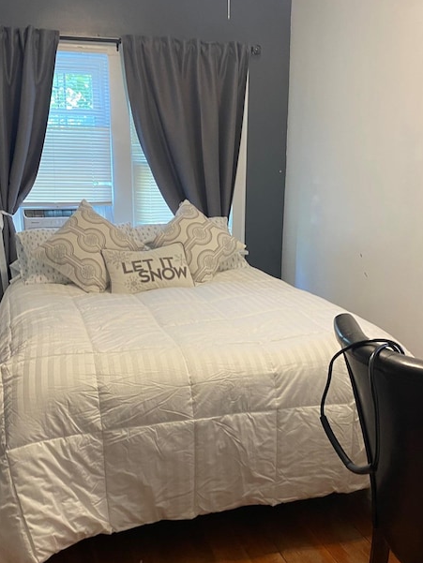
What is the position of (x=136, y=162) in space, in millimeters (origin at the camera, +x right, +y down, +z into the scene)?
(-513, -810, 4006)

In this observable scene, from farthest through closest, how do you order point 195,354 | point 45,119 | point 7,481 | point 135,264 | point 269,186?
1. point 269,186
2. point 45,119
3. point 135,264
4. point 195,354
5. point 7,481

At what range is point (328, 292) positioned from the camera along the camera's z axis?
387 cm

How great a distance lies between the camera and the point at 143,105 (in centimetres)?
383

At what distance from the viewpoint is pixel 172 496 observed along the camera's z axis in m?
1.92

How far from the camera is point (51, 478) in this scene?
5.71 feet

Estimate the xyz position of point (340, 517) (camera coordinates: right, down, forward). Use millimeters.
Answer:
(493, 901, 2191)

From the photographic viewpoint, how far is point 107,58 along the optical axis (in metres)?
3.81

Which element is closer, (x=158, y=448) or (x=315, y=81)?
(x=158, y=448)

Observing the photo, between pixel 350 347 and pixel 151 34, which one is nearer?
pixel 350 347

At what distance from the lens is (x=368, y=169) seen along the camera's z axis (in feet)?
11.1

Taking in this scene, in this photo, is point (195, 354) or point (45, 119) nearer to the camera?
point (195, 354)

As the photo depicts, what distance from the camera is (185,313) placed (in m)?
2.48

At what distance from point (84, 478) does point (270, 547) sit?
72 centimetres

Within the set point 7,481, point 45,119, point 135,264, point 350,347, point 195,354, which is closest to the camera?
point 350,347

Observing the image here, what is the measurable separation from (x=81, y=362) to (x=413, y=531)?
111 centimetres

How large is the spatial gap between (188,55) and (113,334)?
2401 mm

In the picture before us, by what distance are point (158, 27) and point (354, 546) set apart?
3.28 metres

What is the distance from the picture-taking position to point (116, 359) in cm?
194

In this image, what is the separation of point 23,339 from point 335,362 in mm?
1132

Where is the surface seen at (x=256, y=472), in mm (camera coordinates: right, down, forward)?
(156, 665, 1999)

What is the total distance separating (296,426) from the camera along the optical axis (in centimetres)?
202

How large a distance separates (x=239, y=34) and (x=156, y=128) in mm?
881
